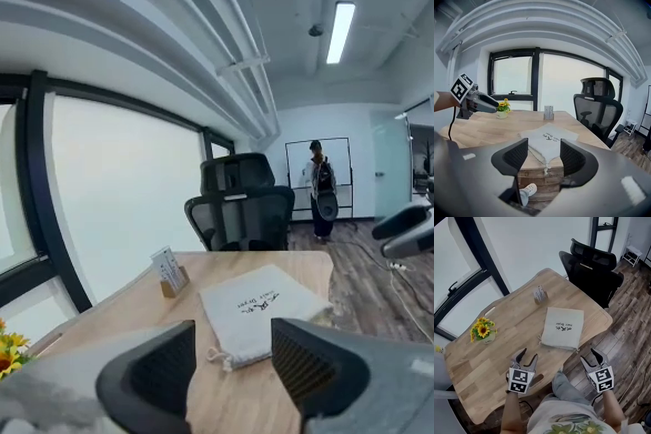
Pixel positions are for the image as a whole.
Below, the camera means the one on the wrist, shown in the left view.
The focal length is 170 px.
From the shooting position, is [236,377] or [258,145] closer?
[236,377]

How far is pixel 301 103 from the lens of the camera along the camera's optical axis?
2.646 metres

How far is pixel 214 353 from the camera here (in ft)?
0.853

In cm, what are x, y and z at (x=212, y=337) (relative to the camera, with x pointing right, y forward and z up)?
(-1.3, 30.1, -25.5)

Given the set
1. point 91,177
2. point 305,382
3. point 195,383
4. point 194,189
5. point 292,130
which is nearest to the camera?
point 305,382

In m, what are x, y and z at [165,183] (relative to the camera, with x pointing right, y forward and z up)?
(-0.416, 1.348, 0.275)

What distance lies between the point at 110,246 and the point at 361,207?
12.523ft

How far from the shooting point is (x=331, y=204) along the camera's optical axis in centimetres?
219.0

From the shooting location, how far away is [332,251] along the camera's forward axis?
192.7cm

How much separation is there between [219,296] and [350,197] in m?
3.406

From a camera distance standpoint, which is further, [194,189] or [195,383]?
[194,189]

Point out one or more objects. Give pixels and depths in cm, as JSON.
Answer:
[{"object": "bag", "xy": [254, 308], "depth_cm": 35.3}, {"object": "person", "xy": [321, 184], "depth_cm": 224.2}]

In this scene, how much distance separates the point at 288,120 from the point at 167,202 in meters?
2.865

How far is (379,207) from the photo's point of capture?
2.327 meters

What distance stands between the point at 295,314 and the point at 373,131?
3.672m

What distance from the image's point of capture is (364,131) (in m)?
2.259

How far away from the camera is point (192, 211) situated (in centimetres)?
79.7

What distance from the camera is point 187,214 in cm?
81.6
